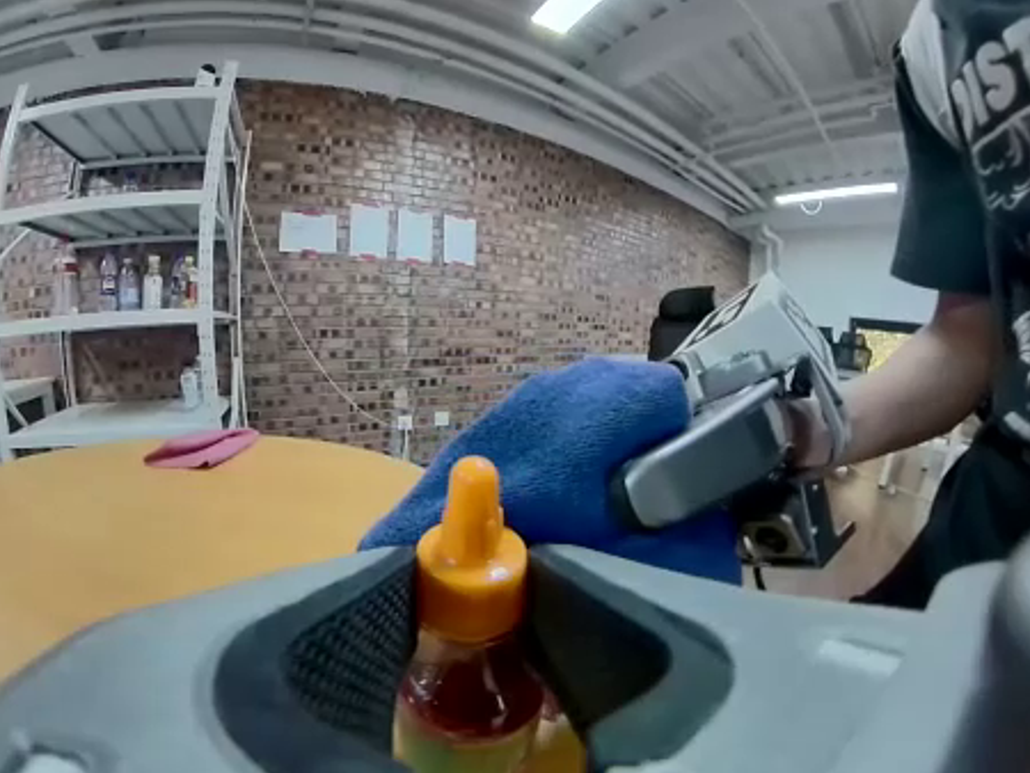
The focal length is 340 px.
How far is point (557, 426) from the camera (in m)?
0.117
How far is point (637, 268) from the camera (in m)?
2.784
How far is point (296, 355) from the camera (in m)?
1.710
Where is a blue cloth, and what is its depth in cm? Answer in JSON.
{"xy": [555, 440], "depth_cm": 11.4}
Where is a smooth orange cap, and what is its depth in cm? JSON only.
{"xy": [472, 561], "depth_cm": 8.6}
